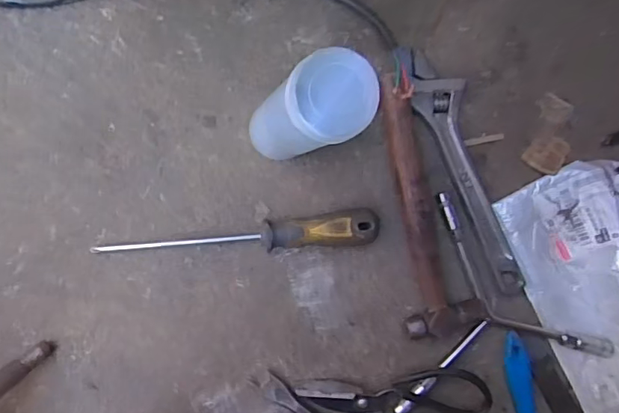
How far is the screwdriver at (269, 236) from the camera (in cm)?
45.7
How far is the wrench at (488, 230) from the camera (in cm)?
49.6
